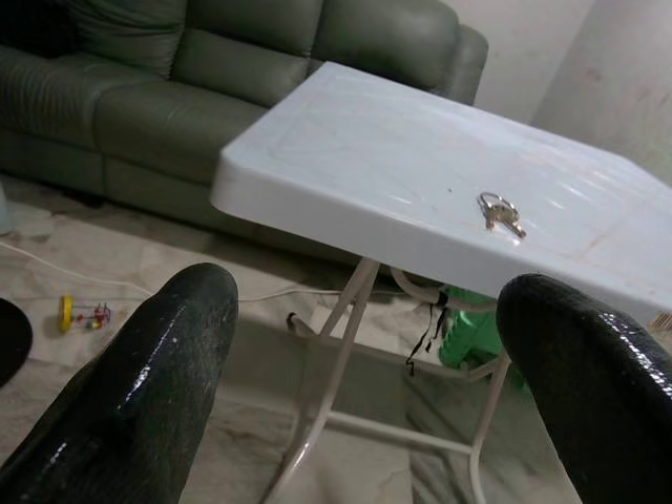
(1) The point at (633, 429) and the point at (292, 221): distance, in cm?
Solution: Roughly 29.6 cm.
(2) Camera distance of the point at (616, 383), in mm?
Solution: 65 mm from the camera.
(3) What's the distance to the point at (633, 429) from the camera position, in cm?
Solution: Its depth is about 6.2 cm.
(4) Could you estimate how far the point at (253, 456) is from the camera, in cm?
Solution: 90.3 cm or so.
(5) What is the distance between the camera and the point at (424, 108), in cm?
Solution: Estimated at 80.7 cm.
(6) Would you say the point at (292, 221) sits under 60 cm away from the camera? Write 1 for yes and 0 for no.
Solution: 1
